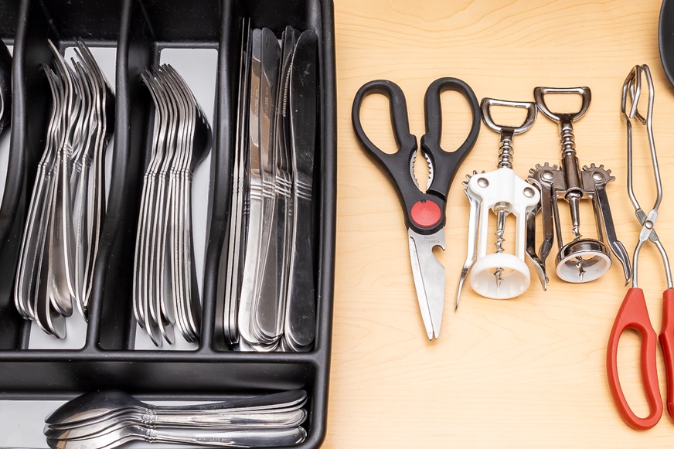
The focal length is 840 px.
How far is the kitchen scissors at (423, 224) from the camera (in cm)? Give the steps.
Opposite edges: (356, 93), (439, 330)
Real size across the line of sight ≈ 20.6 cm
Apparent size = √((439 − 356)² + (330 − 93)²) = 251 px
Distance from the camera = focal length × real size ÷ apparent size = 840 × 20.6 ÷ 251 = 68.9 cm
